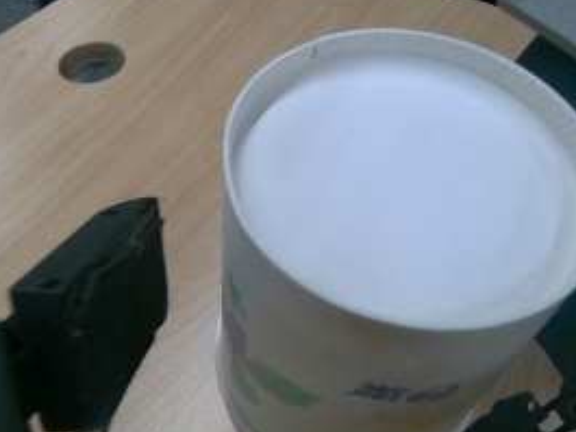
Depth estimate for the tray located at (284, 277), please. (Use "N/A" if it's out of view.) N/A
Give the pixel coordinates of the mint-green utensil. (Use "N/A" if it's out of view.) N/A
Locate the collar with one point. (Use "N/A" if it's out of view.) N/A
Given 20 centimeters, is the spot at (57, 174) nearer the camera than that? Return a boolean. False
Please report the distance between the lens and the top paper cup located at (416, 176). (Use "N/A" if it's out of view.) 8.3 centimeters
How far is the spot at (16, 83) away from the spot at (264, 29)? 19.2 centimeters
